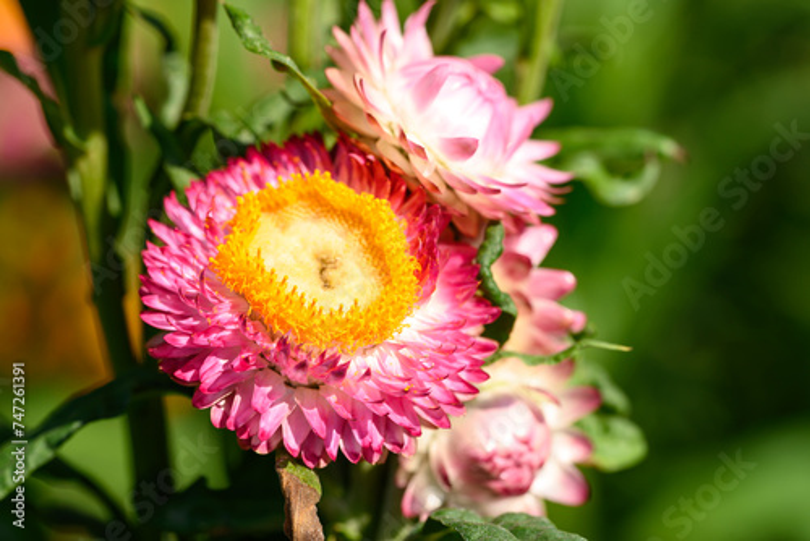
Q: Work out how far the green leaf located at (614,161) is from the yellow disc florets located at (321,263). Roughly is fine.
A: around 3 inches
Q: What's the depth of the green leaf located at (614,161) in this frame? Roughly is fine.
A: around 10 inches
Q: what is distance between pixel (378,94) and pixel (303,451)
Roughly is fine.
A: around 2 inches
Q: Tell me how far into the scene the yellow disc florets located at (321,263) sits, measured from the camera. Roughly is fine.
A: around 8 inches
Q: From where this photo was taken, how far away is pixel (439,352)? Roughly is fine.
A: around 7 inches
Q: Estimate the distance between the camera and the drooping pink flower located at (316,305). Roughly is fine.
A: around 7 inches
